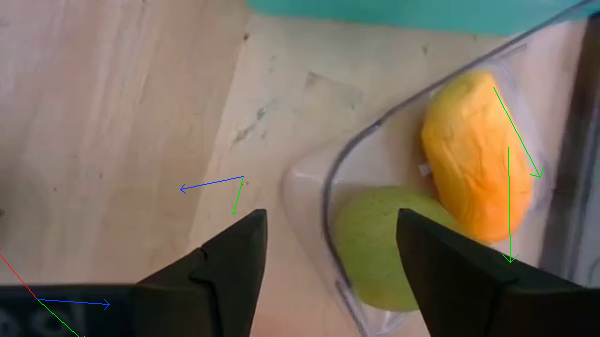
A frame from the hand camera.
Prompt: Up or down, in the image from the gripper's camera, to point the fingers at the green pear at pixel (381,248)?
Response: The answer is down.

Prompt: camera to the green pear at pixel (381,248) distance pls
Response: The camera is 15.8cm from the green pear at pixel (381,248).

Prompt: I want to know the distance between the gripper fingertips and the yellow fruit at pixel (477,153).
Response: roughly 12.6cm

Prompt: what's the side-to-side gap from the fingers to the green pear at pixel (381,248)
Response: From here, 3.1cm to the right.

